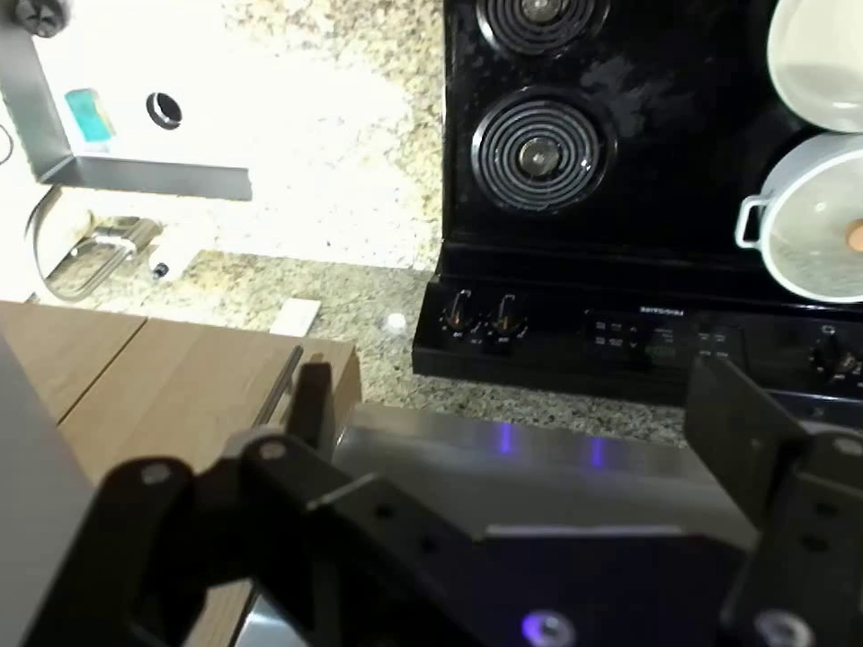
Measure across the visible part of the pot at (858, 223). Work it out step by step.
True span ≈ 23.8 cm
Edges: (848, 135), (848, 302)
Span in the image = 302 − 135 = 167 px
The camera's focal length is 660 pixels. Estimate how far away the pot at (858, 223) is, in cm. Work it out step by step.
Depth = focal length × true span / span in the image = 660 × 23.8 / 167 = 94.1 cm
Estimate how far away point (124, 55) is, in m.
1.29
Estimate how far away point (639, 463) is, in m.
0.41
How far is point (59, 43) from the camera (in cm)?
132.3
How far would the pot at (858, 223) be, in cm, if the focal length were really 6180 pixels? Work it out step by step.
Depth = focal length × true span / span in the image = 6180 × 23.8 / 167 = 880.7 cm
